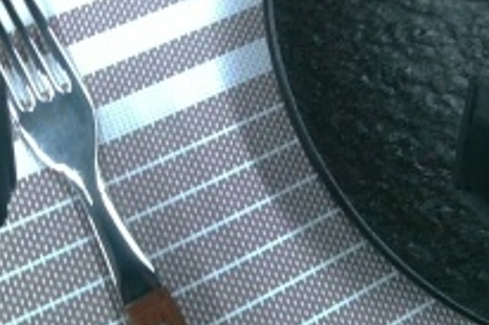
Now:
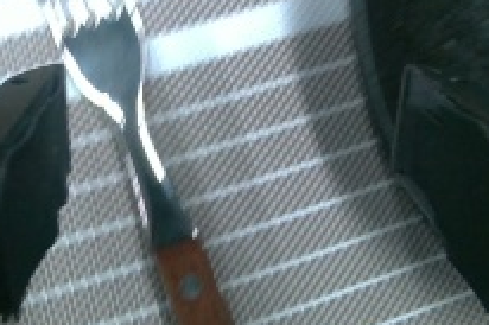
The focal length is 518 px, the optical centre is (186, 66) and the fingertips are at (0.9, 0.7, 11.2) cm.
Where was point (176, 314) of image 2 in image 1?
out of view
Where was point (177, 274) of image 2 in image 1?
out of view
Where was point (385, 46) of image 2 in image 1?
[307, 87]
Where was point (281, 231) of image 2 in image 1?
[243, 270]
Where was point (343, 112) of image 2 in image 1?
[282, 153]
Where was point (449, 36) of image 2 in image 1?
[365, 70]
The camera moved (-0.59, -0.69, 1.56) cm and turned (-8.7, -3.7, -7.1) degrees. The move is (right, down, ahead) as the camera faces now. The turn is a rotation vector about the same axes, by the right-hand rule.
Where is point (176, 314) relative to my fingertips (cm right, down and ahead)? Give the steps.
Same point in image 1: out of view, so can't triangulate
Depth ≈ 13.5 cm
Right of the camera = (x − centre x) × depth ÷ focal length = (176 − 186) × 13.5 ÷ 518 = -0.3 cm
Down from the camera = (y − centre y) × depth ÷ focal length = (314 − 66) × 13.5 ÷ 518 = 6.5 cm
From the fingertips = (right, down, depth) − fingertips = (-0.3, 6.5, 13.5) − (0.9, 0.7, 11.2) = (-1.2, 5.8, 2.3) cm
Between the fingers? no
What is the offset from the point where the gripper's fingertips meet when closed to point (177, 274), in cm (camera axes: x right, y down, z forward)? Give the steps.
Same point in image 1: out of view, so can't triangulate
Depth ≈ 13.7 cm
Right of the camera = (x − centre x) × depth ÷ focal length = (177 − 186) × 13.7 ÷ 518 = -0.2 cm
Down from the camera = (y − centre y) × depth ÷ focal length = (274 − 66) × 13.7 ÷ 518 = 5.5 cm
From the fingertips = (right, down, depth) − fingertips = (-0.2, 5.5, 13.7) − (0.9, 0.7, 11.2) = (-1.1, 4.8, 2.5) cm
Between the fingers? no
